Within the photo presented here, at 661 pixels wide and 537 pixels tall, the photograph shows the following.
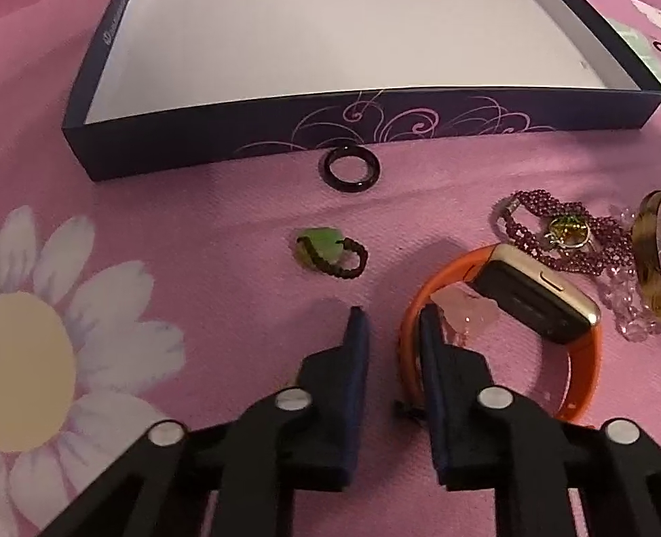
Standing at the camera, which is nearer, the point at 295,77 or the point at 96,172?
the point at 96,172

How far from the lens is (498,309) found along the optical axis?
0.428 feet

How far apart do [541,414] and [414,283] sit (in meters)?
0.075

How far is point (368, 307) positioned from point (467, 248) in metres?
0.044

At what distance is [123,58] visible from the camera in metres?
0.180

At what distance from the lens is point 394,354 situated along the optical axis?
12.8 cm

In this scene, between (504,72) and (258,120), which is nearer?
(258,120)

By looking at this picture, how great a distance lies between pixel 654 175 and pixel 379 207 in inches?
6.14

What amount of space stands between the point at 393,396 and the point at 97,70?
179 mm

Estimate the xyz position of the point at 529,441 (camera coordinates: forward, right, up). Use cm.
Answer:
(6.3, 3.3, -3.1)

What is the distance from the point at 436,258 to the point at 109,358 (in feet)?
0.386

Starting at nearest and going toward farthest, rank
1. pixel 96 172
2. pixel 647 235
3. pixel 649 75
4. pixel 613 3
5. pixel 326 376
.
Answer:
pixel 326 376, pixel 647 235, pixel 96 172, pixel 649 75, pixel 613 3

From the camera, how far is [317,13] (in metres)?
0.208

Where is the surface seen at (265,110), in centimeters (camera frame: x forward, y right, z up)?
(13.9, -2.4, 5.5)

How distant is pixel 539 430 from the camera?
65 mm

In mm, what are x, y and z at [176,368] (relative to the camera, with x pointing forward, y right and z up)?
(123, -49, -32)

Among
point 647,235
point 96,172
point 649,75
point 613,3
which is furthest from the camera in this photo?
point 613,3

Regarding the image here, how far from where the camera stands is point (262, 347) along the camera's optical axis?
0.419ft

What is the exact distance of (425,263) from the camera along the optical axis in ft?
0.470

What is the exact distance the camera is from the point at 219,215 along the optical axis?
14.9 centimetres

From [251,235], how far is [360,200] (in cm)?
4.2

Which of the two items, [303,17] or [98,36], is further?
[303,17]

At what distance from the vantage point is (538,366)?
4.97 inches
